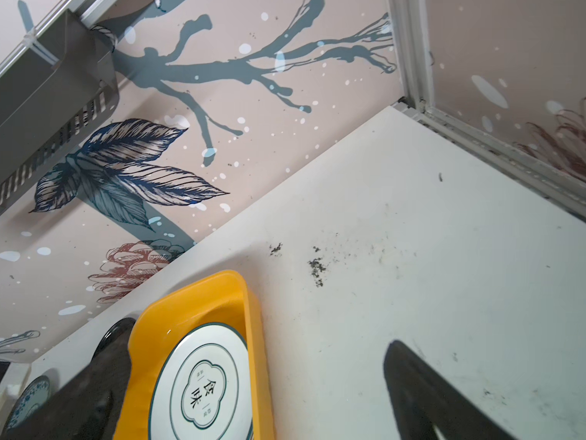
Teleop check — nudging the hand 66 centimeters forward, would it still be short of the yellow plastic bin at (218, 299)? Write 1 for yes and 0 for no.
0
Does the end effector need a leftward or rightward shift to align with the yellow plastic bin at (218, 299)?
Left.
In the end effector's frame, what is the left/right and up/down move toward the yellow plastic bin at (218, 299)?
Left 7.2 centimeters; down 26.3 centimeters.
